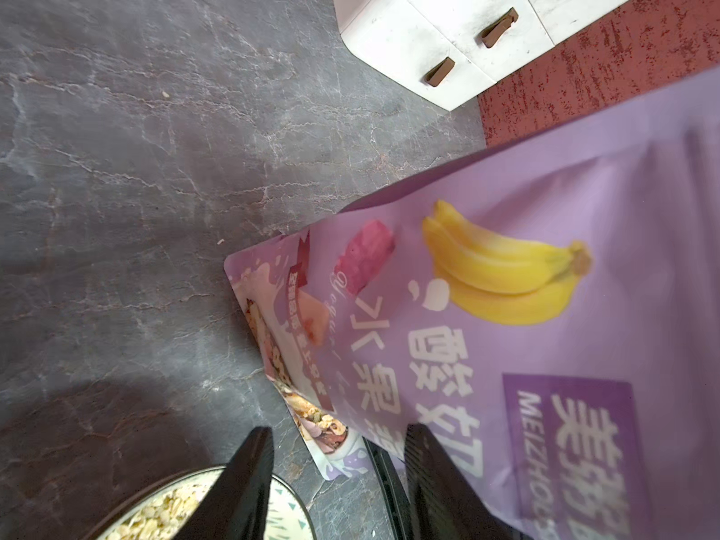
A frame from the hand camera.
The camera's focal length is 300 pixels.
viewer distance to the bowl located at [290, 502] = 0.144 m
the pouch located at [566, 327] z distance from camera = 0.071 m
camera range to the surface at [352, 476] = 0.245 m
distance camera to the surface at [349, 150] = 0.320 m
